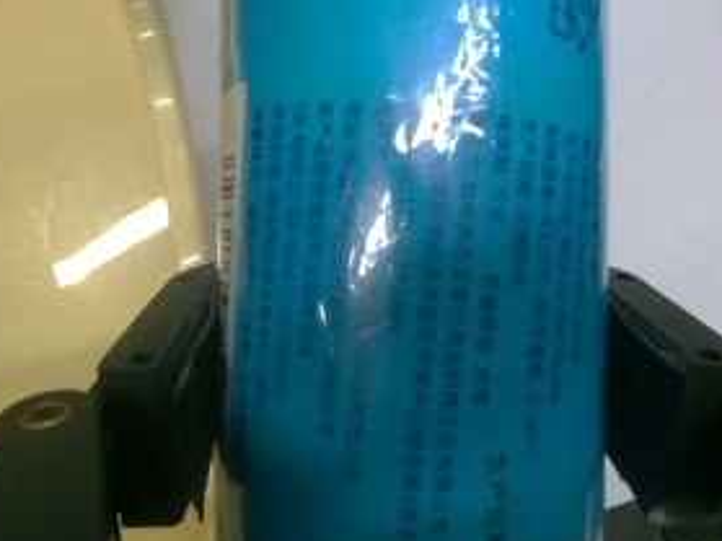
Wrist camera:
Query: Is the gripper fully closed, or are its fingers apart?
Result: The fingers of the gripper are apart.
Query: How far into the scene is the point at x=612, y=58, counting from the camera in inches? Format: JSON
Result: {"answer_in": 14.3}
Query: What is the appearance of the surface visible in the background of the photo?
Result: The background surface is plain and whitish.
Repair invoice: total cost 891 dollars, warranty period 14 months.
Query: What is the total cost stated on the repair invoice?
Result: The total cost stated is 891 dollars.
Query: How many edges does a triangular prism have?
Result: Nine edges
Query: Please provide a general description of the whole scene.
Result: A blue package in shiny clear wrapping, printed with dark Chinese text, fills the middle of the view. Black gripper fingers are visible on either side of it. A glossy yellow object that looks like plastic lies at the left.
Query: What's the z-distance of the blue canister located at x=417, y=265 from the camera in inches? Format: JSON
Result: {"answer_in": 2.6}
